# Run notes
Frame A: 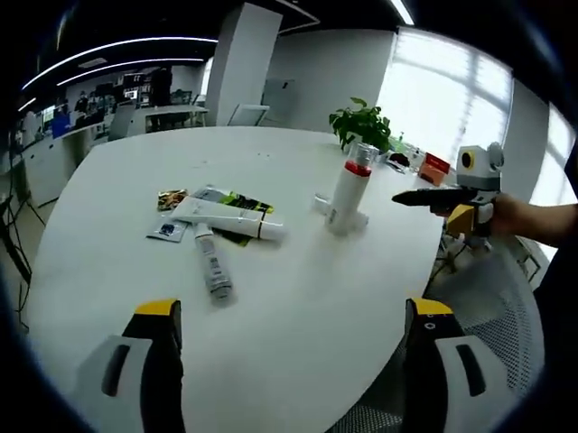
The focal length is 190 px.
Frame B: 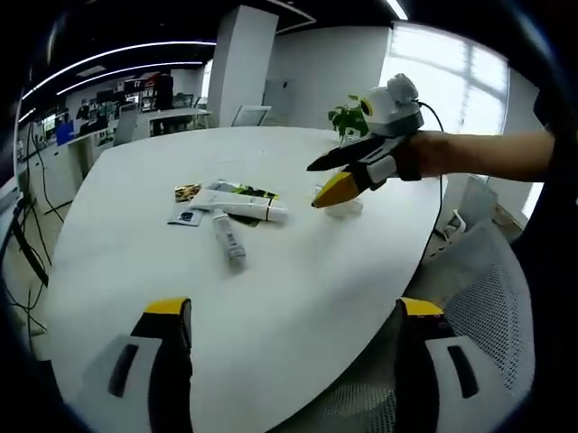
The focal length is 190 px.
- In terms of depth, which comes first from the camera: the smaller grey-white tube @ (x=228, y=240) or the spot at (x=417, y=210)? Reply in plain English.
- Comparing the smaller grey-white tube @ (x=228, y=240) and the spot at (x=417, y=210), the smaller distance from the camera belongs to the smaller grey-white tube @ (x=228, y=240).
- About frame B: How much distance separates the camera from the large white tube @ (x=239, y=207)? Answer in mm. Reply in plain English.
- The camera's distance to the large white tube @ (x=239, y=207) comes out to 329 millimetres.
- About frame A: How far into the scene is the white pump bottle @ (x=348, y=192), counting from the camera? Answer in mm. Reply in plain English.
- The estimated depth of the white pump bottle @ (x=348, y=192) from the camera is 302 millimetres.
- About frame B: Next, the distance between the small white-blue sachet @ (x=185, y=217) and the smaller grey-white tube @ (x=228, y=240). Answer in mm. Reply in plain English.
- As the crow flies, the small white-blue sachet @ (x=185, y=217) to the smaller grey-white tube @ (x=228, y=240) is 127 millimetres.
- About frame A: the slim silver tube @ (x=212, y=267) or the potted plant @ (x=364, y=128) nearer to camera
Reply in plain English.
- For the slim silver tube @ (x=212, y=267) versus the potted plant @ (x=364, y=128), closer to the camera is the slim silver tube.
